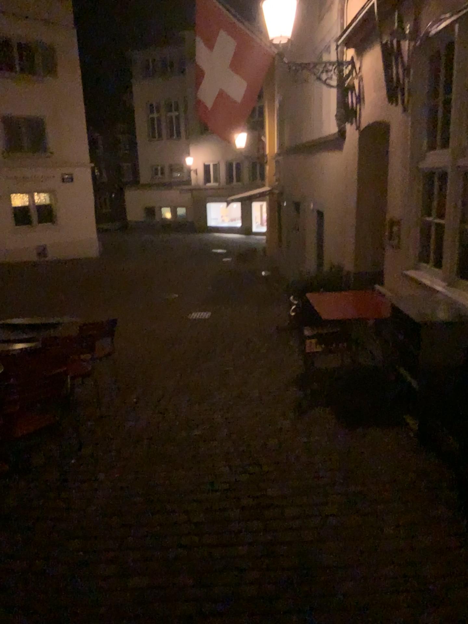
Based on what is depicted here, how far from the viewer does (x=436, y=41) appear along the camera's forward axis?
401 centimetres

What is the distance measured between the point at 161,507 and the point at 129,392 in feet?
6.68

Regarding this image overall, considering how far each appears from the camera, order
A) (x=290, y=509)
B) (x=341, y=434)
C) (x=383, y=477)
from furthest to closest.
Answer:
(x=341, y=434), (x=383, y=477), (x=290, y=509)

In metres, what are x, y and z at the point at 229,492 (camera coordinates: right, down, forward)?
(-0.02, 1.11, 3.09)

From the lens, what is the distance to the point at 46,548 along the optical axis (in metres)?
2.58

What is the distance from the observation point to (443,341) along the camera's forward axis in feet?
11.4

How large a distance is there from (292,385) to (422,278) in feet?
5.01

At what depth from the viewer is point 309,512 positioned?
9.30ft

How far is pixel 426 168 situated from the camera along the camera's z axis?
14.6ft

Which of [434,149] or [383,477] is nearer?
[383,477]

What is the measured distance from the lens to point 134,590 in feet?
7.45

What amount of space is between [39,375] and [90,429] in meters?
0.94

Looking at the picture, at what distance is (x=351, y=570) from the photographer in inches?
91.4

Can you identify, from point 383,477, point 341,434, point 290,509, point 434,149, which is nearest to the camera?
point 290,509

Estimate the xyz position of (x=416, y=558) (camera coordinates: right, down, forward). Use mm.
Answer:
(841, 1158, 2385)

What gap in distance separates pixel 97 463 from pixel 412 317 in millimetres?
2434

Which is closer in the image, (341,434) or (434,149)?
(341,434)

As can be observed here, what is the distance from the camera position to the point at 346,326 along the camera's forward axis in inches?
180

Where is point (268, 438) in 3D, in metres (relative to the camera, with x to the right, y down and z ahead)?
(0.26, 0.99, 3.86)

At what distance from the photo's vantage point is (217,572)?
2.34 meters

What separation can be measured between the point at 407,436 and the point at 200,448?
1.50 meters

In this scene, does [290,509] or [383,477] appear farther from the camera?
[383,477]

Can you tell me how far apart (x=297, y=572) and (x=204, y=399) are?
2429 mm
